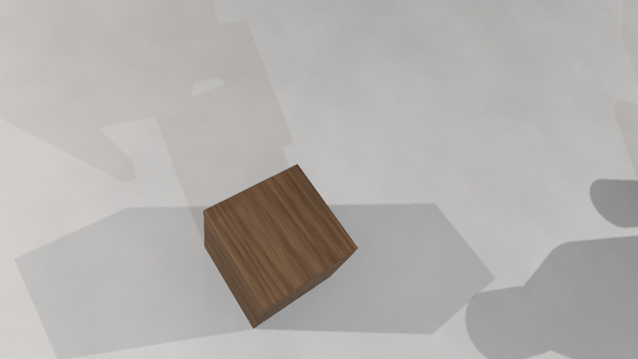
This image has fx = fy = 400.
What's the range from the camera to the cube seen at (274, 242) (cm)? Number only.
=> 17.3
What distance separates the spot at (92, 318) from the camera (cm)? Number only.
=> 18.8
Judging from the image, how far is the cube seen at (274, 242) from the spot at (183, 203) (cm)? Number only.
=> 7.7
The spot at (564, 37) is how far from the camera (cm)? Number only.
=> 39.3
